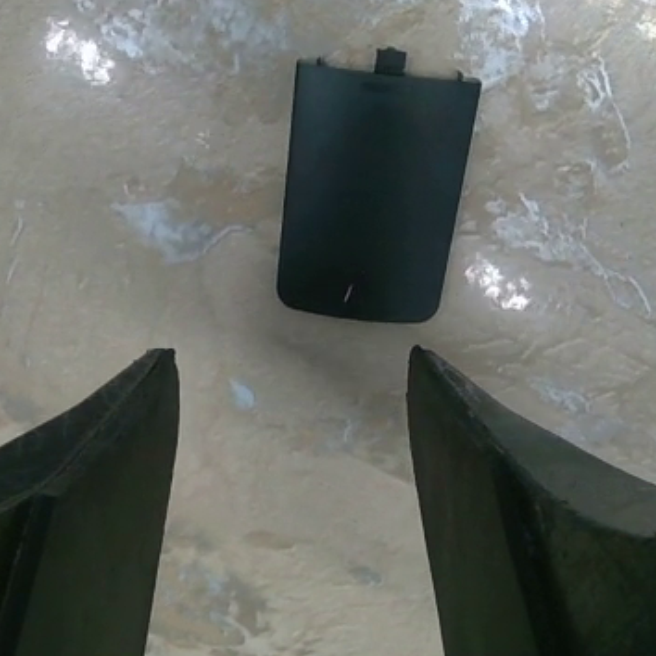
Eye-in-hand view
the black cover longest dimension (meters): 0.060
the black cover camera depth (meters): 0.158
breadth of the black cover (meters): 0.038
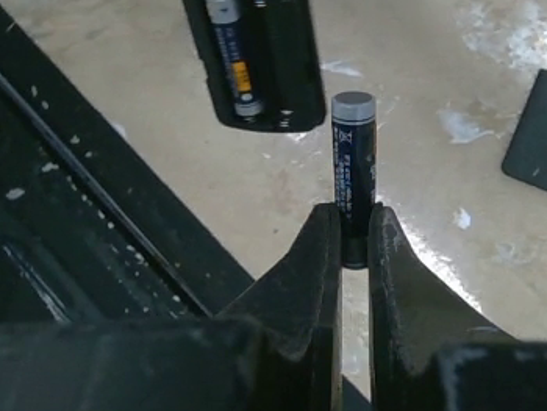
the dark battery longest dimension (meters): 0.038
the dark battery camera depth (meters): 0.133
